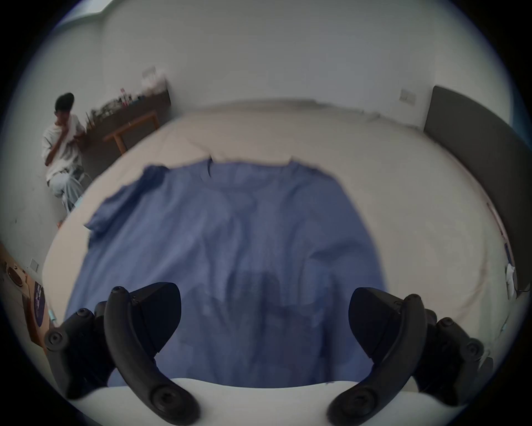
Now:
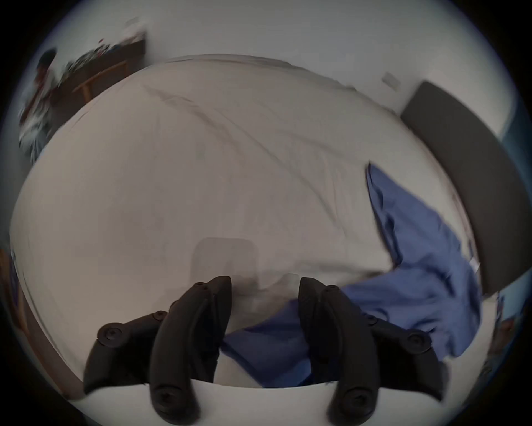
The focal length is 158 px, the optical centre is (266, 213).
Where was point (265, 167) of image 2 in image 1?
[395, 264]
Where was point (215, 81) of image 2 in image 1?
[286, 144]
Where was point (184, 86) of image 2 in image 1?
[257, 151]
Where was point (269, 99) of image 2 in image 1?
[353, 169]
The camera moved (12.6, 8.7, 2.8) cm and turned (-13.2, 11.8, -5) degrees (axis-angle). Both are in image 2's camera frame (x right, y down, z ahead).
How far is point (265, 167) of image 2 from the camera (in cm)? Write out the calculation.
Match in image 1: (395, 264)
Lens distortion: too large to triangulate
Depth: about 16.6 cm
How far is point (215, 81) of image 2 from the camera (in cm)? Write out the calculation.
Match in image 1: (286, 144)
Lens distortion: too large to triangulate
Depth: about 29.5 cm
